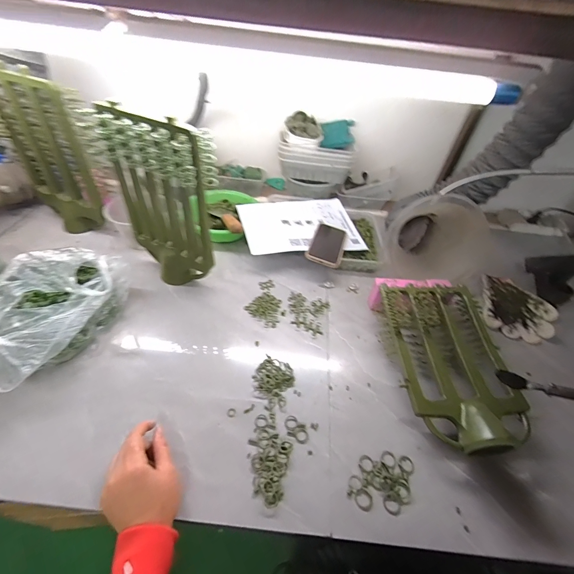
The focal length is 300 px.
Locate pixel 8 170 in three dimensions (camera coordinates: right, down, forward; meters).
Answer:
(-0.688, -0.290, 0.745)

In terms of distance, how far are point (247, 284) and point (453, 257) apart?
0.52 m

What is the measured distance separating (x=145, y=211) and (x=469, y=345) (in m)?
0.69

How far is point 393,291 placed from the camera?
1.875ft

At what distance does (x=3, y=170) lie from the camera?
2.401ft

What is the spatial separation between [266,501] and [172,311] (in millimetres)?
389

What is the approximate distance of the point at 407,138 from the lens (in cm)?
98.1

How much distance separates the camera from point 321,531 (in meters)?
0.38

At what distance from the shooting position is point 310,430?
46.9 centimetres

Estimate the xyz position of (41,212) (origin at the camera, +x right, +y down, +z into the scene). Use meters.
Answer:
(-0.680, -0.208, 0.834)

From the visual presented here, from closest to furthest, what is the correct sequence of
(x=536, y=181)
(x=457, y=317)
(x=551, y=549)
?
(x=551, y=549), (x=457, y=317), (x=536, y=181)

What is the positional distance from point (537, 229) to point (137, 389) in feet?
4.00

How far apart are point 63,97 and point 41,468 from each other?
657 mm

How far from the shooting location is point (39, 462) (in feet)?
1.33

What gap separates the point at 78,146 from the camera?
627mm

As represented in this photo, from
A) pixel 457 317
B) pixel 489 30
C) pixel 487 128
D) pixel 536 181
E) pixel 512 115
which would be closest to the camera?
pixel 489 30

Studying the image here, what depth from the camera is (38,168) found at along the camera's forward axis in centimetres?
70.7

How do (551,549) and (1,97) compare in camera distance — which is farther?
(1,97)

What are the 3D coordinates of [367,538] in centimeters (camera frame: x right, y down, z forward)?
(10.1, 31.7, 38.0)

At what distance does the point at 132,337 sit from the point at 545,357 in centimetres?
81.5

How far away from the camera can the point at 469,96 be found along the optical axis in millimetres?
510

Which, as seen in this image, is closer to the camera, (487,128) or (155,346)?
(155,346)

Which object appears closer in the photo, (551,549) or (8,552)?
(551,549)
